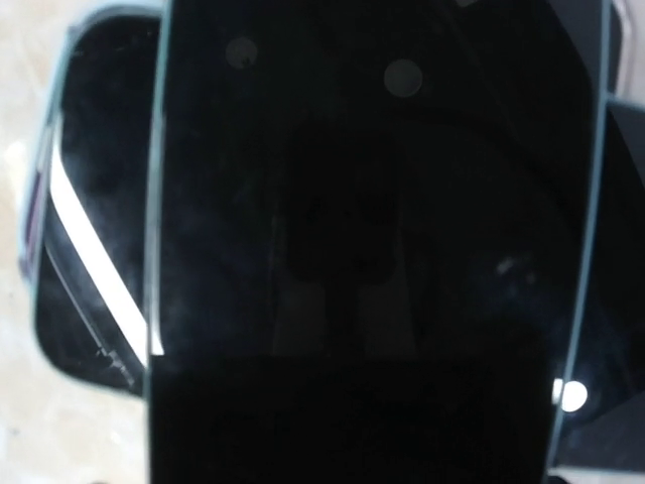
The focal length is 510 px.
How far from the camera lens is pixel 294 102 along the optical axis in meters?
0.076

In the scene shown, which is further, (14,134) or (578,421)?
(14,134)

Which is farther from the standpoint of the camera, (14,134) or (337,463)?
(14,134)

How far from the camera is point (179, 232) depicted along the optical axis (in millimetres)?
78

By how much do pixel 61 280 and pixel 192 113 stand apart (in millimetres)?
39

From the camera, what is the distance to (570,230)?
3.08 inches

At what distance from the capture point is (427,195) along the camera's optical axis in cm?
7.7

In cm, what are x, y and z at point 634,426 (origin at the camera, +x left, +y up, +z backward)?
(-5.7, -3.3, -8.2)

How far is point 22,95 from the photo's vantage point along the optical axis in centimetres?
11.4

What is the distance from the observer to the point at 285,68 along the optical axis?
0.076m

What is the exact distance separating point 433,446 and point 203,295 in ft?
0.142

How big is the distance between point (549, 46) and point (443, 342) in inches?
2.01

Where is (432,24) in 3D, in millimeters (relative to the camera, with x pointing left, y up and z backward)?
(-18, 34, -77)

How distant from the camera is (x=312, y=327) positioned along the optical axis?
3.03 inches

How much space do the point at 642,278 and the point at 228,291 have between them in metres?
0.070

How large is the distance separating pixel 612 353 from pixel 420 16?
6.5 centimetres

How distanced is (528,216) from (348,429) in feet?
0.142

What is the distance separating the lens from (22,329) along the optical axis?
0.119 metres

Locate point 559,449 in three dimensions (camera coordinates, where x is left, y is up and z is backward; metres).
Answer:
(-0.042, -0.036, -0.081)

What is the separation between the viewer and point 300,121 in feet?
0.250
